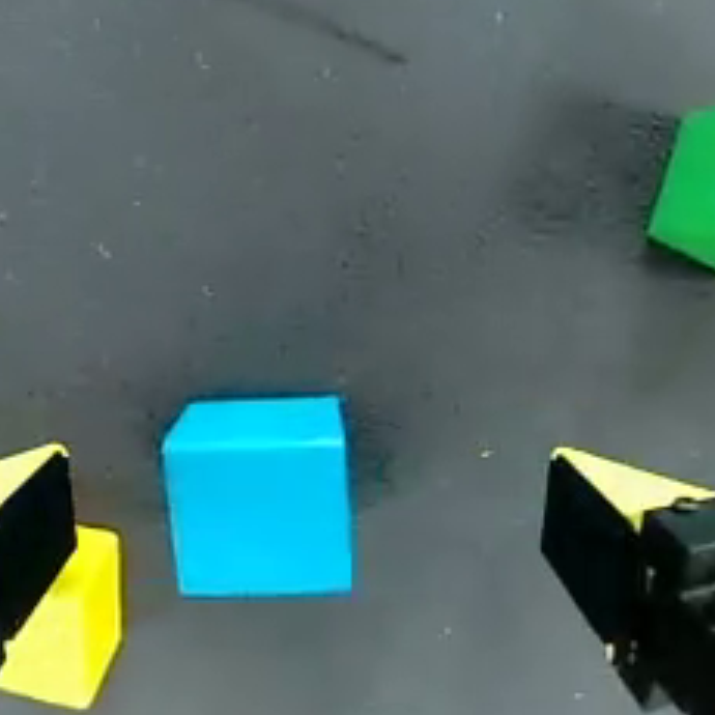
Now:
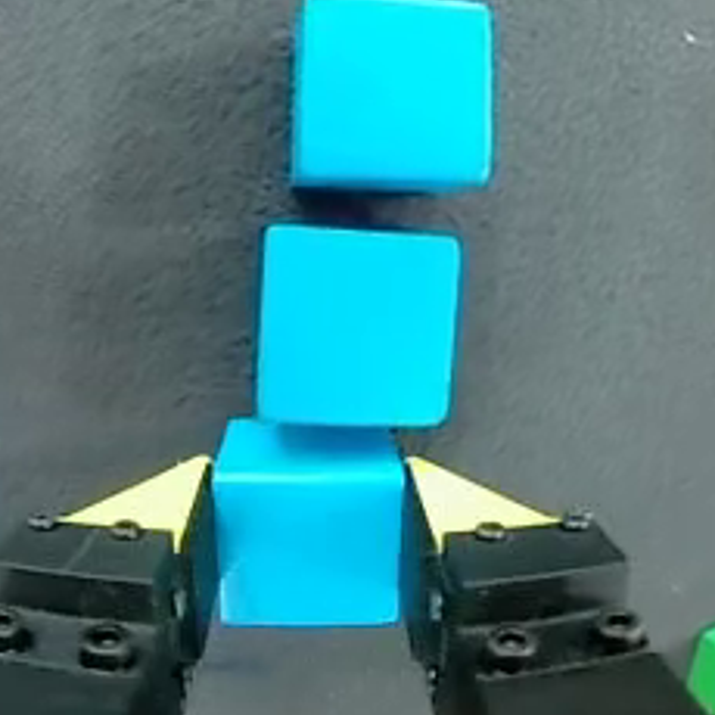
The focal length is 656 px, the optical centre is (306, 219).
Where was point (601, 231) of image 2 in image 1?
out of view
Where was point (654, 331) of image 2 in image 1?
out of view
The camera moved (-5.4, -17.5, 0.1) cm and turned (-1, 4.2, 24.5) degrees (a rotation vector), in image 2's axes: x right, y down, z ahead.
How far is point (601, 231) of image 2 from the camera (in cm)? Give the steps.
In image 1: out of view, so can't triangulate
Depth ≈ 13.2 cm
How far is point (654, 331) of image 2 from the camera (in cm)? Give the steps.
In image 1: out of view, so can't triangulate
Depth ≈ 13.3 cm
